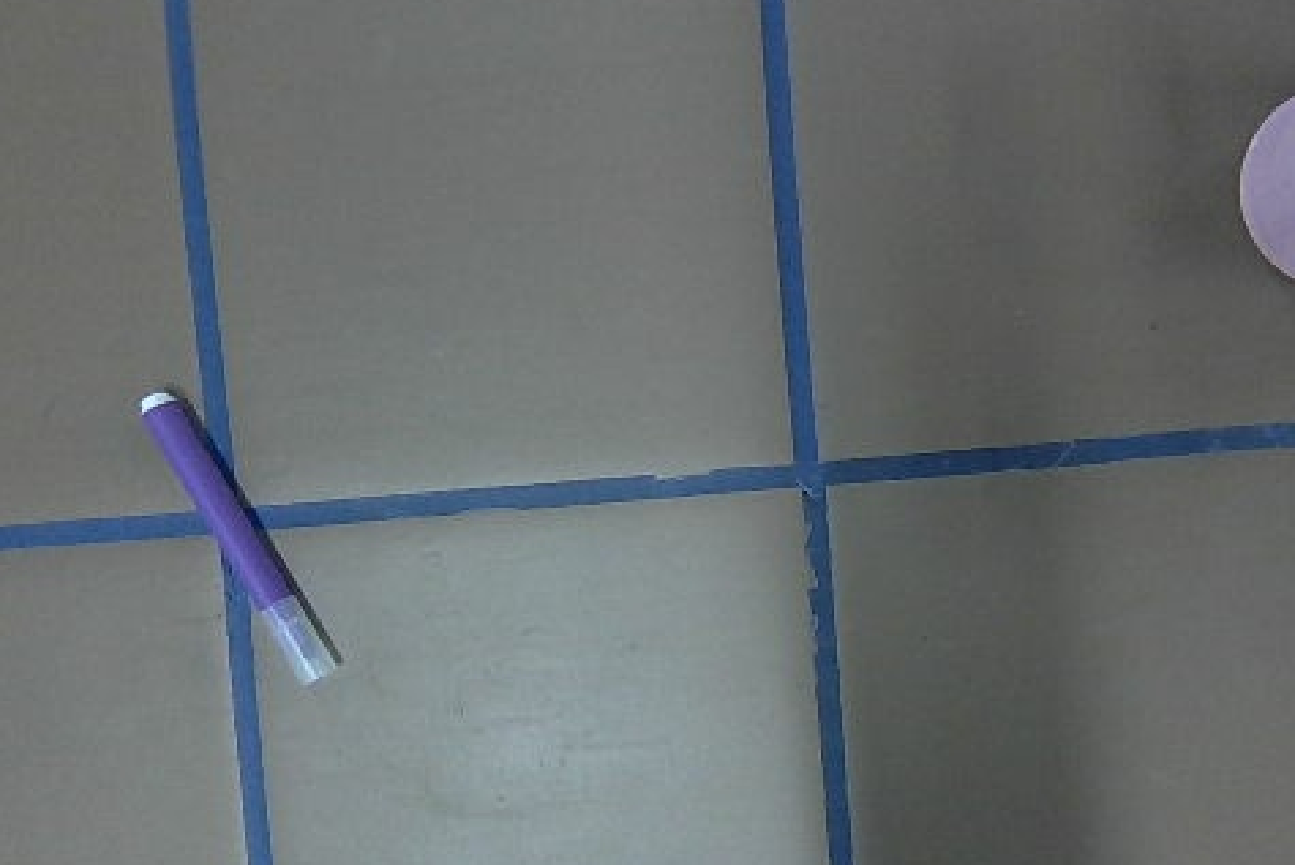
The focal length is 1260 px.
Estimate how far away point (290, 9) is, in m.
0.517
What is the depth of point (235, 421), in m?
0.525
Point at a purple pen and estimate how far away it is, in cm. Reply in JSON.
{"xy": [170, 421], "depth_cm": 51.8}
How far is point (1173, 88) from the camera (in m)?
0.511
